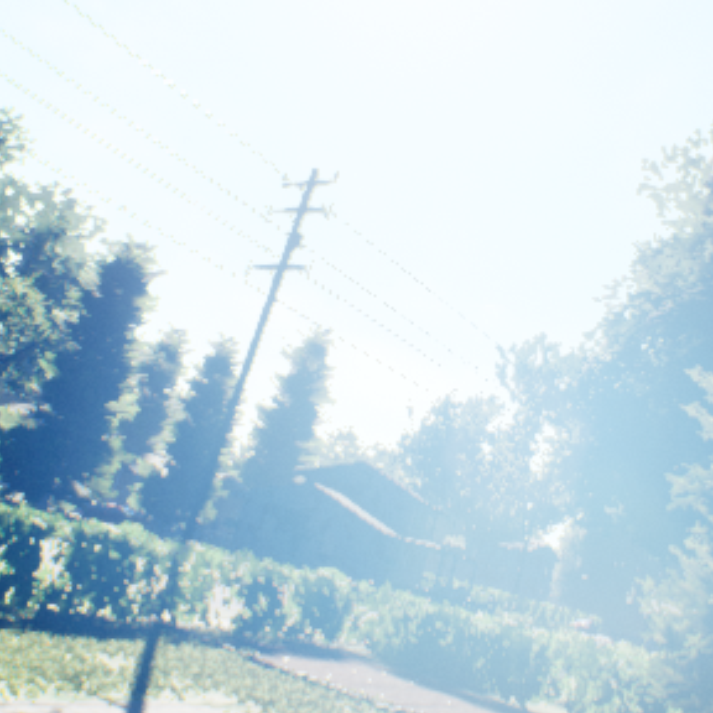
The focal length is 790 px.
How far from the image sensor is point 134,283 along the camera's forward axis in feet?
154

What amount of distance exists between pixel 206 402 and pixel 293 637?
1773 inches

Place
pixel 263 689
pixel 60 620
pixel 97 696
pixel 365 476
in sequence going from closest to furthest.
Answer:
pixel 97 696, pixel 263 689, pixel 60 620, pixel 365 476

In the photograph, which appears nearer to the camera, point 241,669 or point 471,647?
point 241,669

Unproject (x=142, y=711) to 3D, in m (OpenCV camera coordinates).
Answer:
(-2.55, 4.45, 10.85)

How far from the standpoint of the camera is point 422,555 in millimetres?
76490

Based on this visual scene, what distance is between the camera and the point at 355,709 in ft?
45.7

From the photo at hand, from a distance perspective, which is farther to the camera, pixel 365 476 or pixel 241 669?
pixel 365 476

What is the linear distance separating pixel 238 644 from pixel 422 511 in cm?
5620

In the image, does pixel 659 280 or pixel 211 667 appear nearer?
pixel 211 667

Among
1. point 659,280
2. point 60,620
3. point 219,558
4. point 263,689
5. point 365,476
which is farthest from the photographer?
point 365,476

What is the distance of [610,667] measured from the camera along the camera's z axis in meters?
17.5

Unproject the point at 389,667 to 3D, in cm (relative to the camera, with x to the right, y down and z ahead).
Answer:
(105, 787, 2069)

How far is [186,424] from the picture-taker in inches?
2525

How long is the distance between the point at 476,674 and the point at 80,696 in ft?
35.9

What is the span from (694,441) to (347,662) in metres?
18.5

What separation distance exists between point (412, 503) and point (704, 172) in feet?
149

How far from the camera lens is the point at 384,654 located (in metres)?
21.5

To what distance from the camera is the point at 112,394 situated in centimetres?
4585

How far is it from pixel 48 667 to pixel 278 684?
392 cm

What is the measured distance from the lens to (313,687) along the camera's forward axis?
15.1m

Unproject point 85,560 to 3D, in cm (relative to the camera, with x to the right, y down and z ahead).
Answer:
(-487, 381, 1627)

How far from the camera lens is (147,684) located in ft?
40.0
